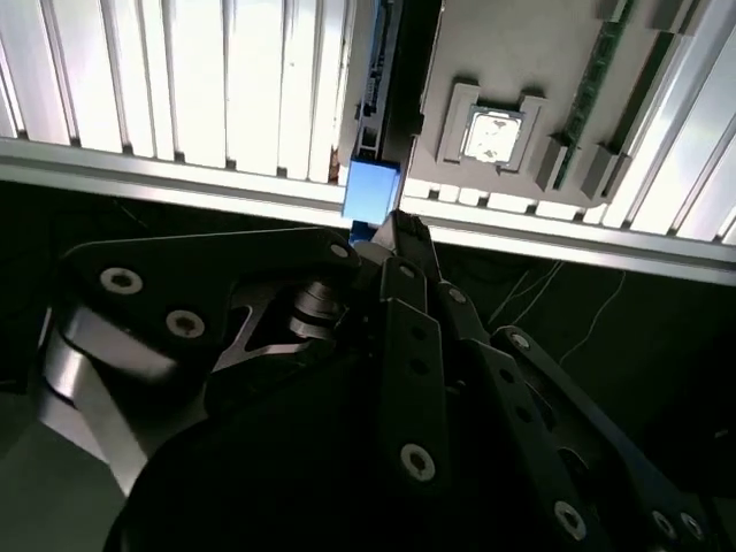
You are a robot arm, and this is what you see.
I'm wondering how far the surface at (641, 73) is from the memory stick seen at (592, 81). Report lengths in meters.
Looks like 0.040 meters.
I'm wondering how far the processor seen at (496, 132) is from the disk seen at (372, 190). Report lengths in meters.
Looks like 0.162 meters.
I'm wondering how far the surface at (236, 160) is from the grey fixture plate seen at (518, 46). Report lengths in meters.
Looks like 0.217 meters.
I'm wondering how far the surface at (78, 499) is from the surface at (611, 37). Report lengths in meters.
Looks like 1.812 meters.
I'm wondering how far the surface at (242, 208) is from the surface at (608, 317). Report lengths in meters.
Looks like 1.449 meters.
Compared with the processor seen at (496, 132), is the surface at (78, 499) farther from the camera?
Yes
